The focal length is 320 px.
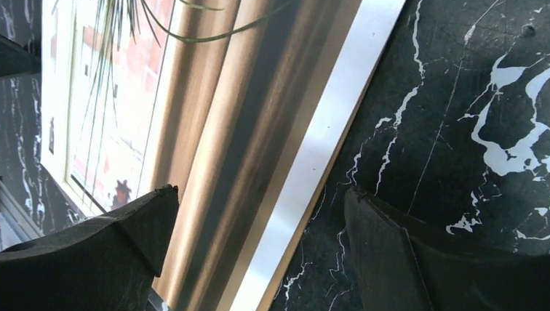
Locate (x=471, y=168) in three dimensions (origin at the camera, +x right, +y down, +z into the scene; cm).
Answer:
(7.6, 0.5, 12.2)

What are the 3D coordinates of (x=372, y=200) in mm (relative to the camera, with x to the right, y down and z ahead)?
(37, 17, 118)

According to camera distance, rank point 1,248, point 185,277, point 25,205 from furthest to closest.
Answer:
point 1,248
point 25,205
point 185,277

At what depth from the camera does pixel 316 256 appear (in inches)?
6.74

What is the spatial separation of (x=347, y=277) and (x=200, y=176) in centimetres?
10.9

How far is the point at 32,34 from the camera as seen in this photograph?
32.1 centimetres

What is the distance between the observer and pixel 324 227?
0.542 ft

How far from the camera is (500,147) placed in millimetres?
115

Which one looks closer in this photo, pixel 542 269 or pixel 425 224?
pixel 542 269

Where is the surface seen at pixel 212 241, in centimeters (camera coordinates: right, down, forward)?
(-4.2, 5.8, 21.3)

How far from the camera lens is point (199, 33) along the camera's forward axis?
183mm

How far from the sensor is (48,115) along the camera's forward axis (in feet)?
1.10

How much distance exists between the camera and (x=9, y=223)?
511 millimetres

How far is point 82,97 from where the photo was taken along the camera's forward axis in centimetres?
28.0

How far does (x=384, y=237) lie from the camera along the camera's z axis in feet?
0.32

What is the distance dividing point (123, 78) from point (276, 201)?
155mm

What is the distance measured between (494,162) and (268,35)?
0.11 m

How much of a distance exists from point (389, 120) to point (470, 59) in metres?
0.04

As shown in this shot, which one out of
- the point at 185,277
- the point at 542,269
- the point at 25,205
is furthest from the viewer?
the point at 25,205

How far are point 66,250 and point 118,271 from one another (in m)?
0.03

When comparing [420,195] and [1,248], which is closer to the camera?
[420,195]

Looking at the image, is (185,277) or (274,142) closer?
(274,142)

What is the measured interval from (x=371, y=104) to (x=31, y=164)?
0.44 meters
